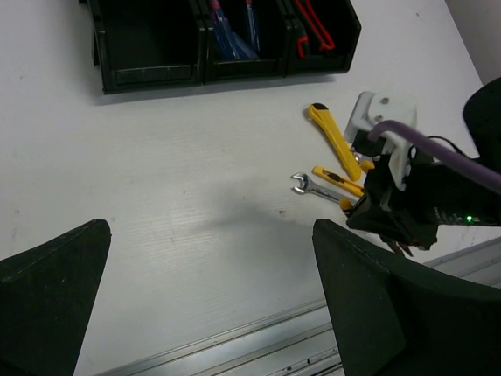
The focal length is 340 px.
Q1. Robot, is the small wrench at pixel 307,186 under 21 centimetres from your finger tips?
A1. nope

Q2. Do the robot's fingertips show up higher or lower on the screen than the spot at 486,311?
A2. higher

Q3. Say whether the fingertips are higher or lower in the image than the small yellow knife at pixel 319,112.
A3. lower

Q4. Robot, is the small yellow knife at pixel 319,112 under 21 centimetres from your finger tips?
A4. nope

